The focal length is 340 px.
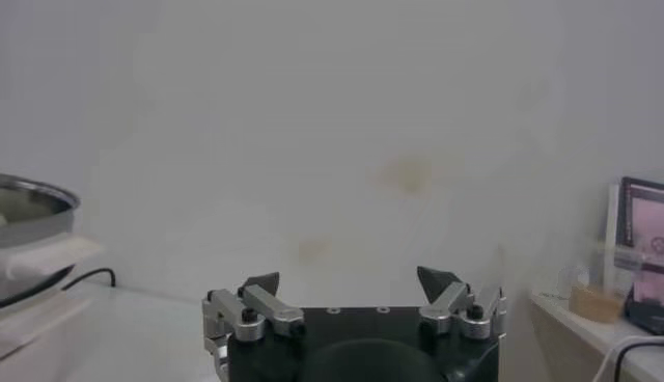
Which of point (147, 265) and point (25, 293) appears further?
point (147, 265)

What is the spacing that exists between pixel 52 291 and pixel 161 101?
0.400 m

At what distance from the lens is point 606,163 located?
620 millimetres

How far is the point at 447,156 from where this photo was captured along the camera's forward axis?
2.007ft

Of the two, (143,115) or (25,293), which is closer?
(25,293)

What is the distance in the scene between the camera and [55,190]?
441 mm

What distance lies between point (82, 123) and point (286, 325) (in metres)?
0.700

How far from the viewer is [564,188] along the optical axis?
0.625m

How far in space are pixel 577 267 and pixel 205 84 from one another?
0.740 metres

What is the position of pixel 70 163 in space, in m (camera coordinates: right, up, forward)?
(-0.505, 0.064, 0.645)

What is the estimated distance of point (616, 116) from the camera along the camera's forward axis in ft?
2.004

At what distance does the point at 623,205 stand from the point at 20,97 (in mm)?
1134

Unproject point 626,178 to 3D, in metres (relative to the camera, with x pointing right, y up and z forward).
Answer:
(0.536, 0.035, 0.622)

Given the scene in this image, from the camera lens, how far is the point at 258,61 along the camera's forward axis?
0.598 meters

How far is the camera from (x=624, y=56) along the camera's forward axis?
23.57 inches

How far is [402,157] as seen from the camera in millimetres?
611

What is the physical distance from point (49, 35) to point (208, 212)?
0.439 m

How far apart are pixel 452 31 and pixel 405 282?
0.456 metres

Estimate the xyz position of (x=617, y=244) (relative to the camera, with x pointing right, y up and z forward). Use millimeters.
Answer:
(503, -84, 601)

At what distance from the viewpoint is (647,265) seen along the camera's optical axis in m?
0.602
